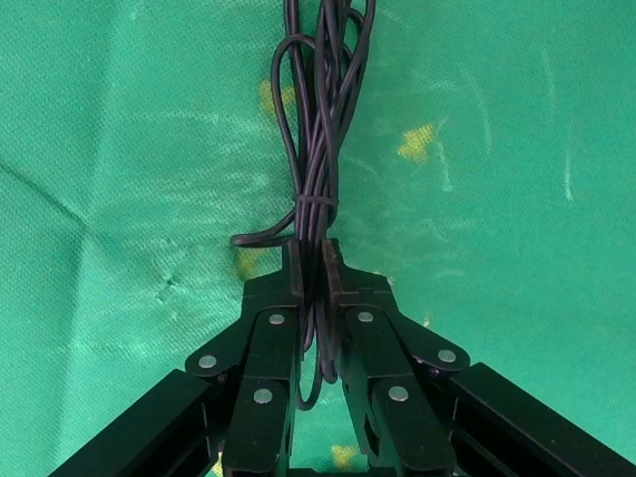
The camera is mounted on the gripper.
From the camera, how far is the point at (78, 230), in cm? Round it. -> 17 centimeters
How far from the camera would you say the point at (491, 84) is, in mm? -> 195 millimeters
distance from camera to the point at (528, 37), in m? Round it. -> 0.19 meters
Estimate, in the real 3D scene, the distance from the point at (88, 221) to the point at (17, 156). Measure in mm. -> 31 millimeters
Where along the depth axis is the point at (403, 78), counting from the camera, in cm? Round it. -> 19 centimeters
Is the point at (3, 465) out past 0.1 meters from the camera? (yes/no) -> yes
